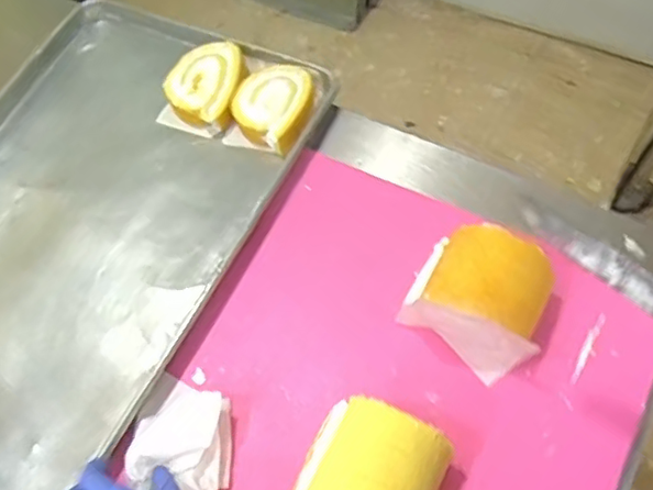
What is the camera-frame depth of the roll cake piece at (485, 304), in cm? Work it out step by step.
Edge pixels: (422, 267), (539, 351)
Actual span across the view ≈ 13.8 cm
Span in the image = √((539 - 422)² + (351 - 267)²) = 144 px
Focal length ≈ 670 px
Depth = focal length · actual span / span in the image = 670 · 13.8 / 144 = 64.2 cm
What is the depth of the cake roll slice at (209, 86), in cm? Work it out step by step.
Edge pixels: (221, 41), (193, 125)
Actual span across the view ≈ 11.0 cm
Span in the image = √((221 - 193)² + (125 - 41)²) = 89 px
Depth = focal length · actual span / span in the image = 670 · 11.0 / 89 = 82.8 cm
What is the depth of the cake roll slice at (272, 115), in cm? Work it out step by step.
Edge pixels: (290, 64), (256, 145)
Actual span across the view ≈ 10.5 cm
Span in the image = √((290 - 256)² + (145 - 64)²) = 88 px
Depth = focal length · actual span / span in the image = 670 · 10.5 / 88 = 79.9 cm
